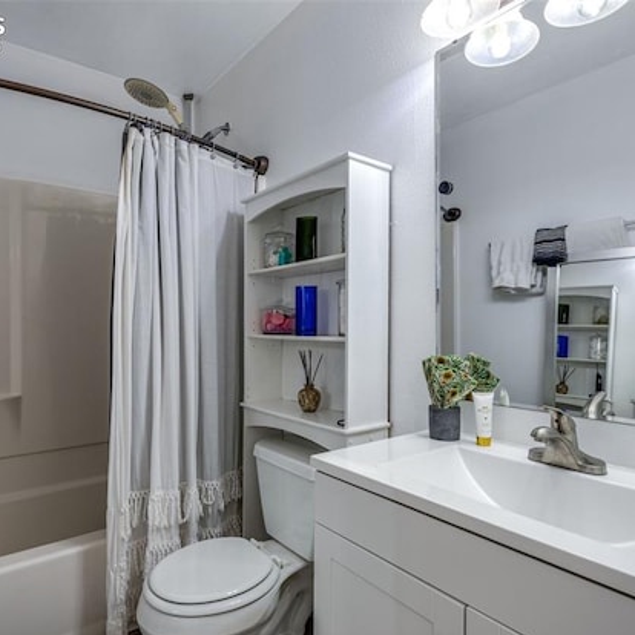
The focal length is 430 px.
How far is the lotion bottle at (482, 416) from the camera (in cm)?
117.1
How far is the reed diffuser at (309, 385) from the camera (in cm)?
164.8
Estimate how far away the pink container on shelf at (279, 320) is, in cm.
177.8
